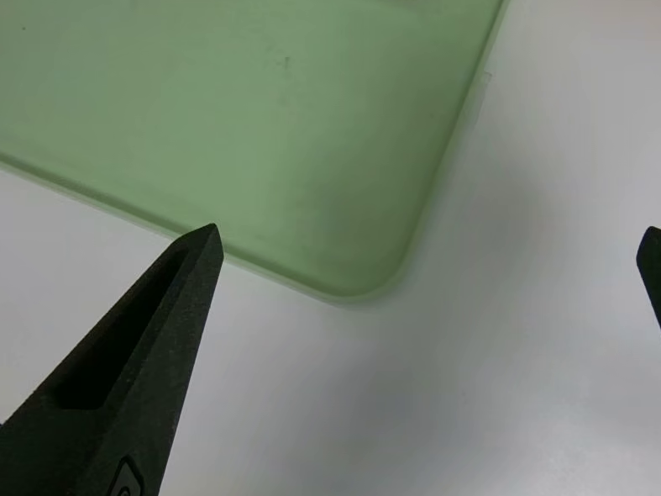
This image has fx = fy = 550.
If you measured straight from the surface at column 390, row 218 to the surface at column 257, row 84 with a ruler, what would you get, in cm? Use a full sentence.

Measured point to point, the surface at column 390, row 218 and the surface at column 257, row 84 are 11.2 cm apart.

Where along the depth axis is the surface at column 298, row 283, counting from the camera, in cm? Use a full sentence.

The distance between the lens and the surface at column 298, row 283 is 29.5 cm.

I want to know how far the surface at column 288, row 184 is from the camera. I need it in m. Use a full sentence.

Seen from the camera, the surface at column 288, row 184 lies at a depth of 0.305 m.

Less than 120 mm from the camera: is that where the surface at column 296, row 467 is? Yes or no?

no

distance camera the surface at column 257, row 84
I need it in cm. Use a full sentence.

Seen from the camera, the surface at column 257, row 84 lies at a depth of 31.9 cm.

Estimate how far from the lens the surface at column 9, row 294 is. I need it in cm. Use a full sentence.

Looking through the camera, the surface at column 9, row 294 is about 34.6 cm away.

